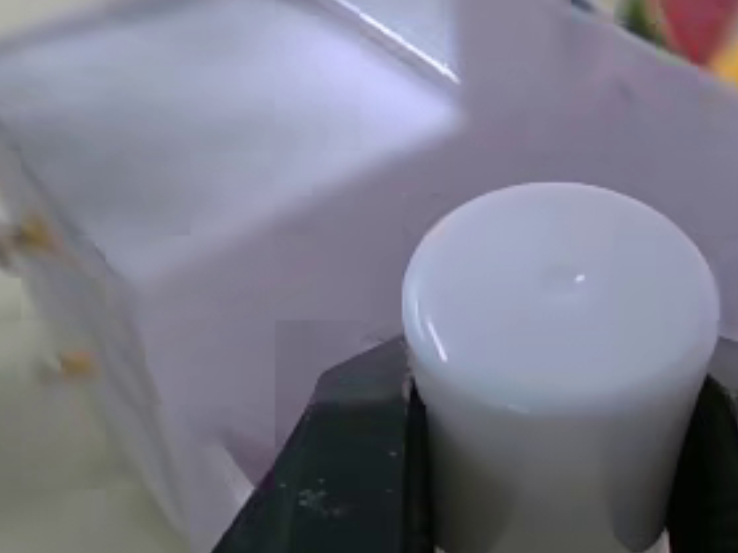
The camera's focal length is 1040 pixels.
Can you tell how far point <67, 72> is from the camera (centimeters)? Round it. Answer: It's roughly 37 centimeters from the lens.
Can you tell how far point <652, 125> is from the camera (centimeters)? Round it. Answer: It's roughly 34 centimeters from the lens.
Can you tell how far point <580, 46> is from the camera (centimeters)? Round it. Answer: It's roughly 32 centimeters from the lens.
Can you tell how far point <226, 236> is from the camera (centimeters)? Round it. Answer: It's roughly 28 centimeters from the lens.
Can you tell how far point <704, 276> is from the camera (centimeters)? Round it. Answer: It's roughly 8 centimeters from the lens.
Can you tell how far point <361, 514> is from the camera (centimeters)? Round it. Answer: It's roughly 7 centimeters from the lens.
